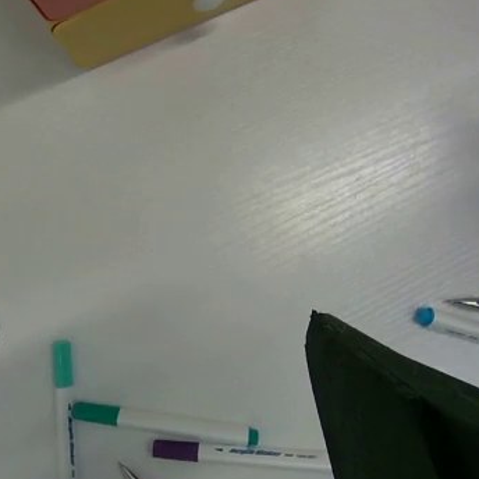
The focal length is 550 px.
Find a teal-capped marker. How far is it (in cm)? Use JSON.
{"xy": [100, 414], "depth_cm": 36.4}
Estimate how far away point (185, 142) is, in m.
0.37
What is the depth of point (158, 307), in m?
0.37
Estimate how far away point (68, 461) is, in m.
0.37
